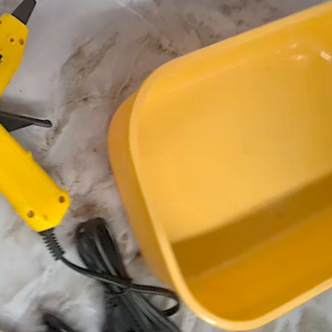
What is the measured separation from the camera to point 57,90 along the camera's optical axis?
32.9 cm

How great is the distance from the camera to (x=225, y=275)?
15.03 inches

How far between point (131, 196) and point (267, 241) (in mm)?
139

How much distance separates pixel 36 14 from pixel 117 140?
0.354 ft

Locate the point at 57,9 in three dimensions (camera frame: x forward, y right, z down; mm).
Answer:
(331, -80, -109)

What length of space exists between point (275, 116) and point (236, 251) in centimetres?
10.8

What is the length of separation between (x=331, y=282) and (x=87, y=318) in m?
0.162

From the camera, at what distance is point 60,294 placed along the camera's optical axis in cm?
32.6

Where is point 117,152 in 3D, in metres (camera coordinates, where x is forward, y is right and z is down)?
(0.314, -0.034, -0.008)

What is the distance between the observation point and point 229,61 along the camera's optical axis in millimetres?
385

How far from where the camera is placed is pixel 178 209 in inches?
14.55

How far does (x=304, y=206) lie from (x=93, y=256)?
0.190m

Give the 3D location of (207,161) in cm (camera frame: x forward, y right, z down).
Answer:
(38.4, 2.7, -0.4)

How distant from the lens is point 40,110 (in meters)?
0.322

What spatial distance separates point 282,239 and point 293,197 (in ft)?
0.112

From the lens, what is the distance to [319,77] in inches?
17.44

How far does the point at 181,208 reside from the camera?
37.1 centimetres

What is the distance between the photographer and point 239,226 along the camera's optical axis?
1.302ft
